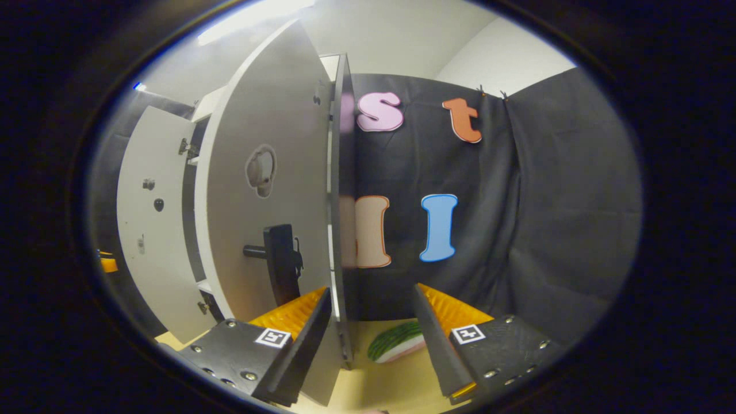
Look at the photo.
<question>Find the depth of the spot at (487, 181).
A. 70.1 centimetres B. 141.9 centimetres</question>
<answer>A</answer>
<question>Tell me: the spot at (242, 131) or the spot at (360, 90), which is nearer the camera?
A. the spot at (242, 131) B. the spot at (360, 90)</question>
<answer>A</answer>
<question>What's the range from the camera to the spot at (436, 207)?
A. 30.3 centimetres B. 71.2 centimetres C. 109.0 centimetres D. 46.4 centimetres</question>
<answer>B</answer>
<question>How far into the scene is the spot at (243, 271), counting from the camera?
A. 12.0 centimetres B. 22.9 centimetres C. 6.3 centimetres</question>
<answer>A</answer>
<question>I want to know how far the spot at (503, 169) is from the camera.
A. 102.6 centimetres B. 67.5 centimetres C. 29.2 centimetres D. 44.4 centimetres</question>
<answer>B</answer>
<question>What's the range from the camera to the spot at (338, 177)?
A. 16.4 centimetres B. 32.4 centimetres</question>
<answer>B</answer>
